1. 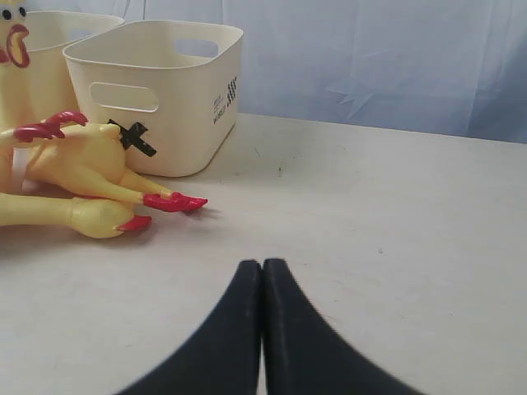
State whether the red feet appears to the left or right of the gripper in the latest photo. left
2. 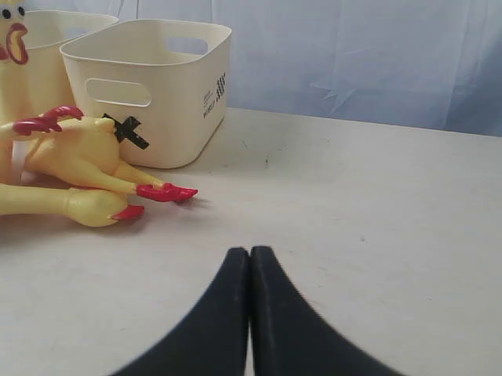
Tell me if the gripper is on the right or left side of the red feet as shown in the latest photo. right
